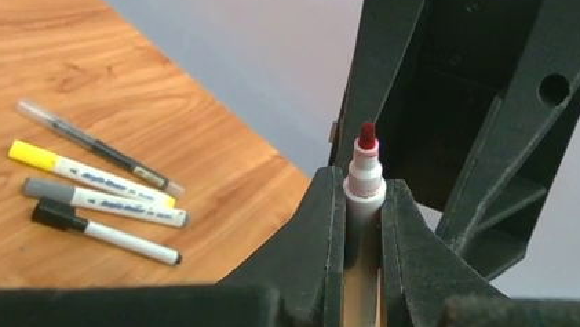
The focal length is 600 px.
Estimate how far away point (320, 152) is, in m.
0.739
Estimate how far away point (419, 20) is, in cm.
17.3
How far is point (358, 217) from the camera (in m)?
0.121
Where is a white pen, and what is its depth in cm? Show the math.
Pixel: (54, 214)
Edges: (34, 207), (181, 256)
Apparent size = sqrt((181 - 34)**2 + (256 - 207)**2) = 155 px
Physical size ~ 10.3 cm
Distance = focal length * physical size / apparent size = 600 * 10.3 / 155 = 39.9 cm
